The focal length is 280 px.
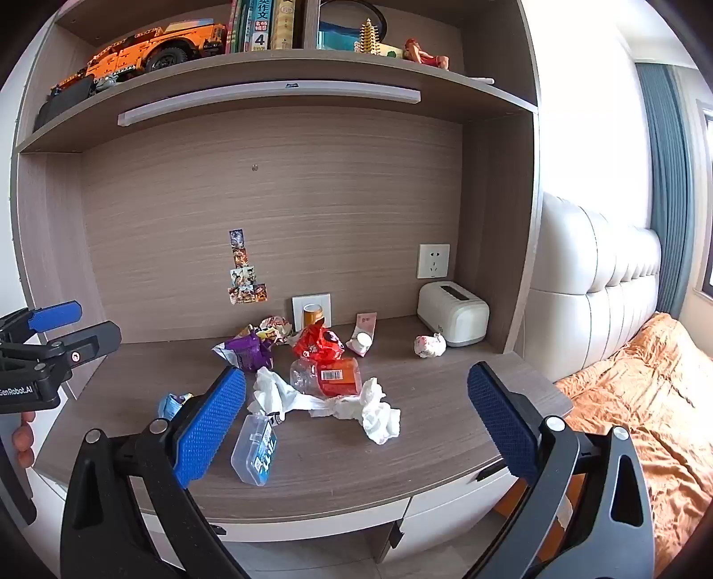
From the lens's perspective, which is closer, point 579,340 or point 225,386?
point 225,386

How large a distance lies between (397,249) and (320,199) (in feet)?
0.68

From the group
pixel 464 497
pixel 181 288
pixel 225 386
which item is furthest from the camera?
pixel 181 288

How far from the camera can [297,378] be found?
39.2 centimetres

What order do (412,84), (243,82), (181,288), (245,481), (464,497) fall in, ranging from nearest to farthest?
(245,481) → (243,82) → (412,84) → (464,497) → (181,288)

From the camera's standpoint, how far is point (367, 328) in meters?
0.60

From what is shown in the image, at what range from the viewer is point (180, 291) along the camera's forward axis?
51.4cm

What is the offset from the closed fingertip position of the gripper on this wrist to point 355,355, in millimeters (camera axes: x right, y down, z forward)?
(0, 86, 404)

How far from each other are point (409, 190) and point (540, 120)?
0.33m

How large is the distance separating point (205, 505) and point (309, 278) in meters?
0.47

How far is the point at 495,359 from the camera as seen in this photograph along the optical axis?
502mm

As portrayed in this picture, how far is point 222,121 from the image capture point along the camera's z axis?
412mm

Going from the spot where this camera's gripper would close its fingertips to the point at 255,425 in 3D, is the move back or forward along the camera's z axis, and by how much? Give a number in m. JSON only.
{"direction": "forward", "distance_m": 0.166}

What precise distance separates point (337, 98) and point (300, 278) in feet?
1.23

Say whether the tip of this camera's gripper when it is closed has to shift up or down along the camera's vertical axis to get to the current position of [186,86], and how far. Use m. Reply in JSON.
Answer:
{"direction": "up", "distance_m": 0.326}

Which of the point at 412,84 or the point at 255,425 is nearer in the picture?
the point at 255,425

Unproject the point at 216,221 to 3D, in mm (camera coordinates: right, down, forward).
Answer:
(-278, -143, 486)

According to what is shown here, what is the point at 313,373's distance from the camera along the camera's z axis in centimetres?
38.5

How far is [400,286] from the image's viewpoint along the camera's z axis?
2.127 feet

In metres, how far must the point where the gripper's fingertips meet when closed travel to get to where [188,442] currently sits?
0.08

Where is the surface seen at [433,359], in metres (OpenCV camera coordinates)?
(0.154, 0.130, 0.513)

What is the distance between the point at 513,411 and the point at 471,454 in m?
0.31

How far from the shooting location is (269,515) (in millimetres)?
221

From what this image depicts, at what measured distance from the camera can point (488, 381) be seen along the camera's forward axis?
0.299ft

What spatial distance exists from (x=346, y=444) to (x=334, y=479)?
5.9cm

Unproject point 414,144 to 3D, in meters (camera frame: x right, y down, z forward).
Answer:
(0.129, -0.324, 0.529)

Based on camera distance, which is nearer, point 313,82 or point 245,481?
point 245,481
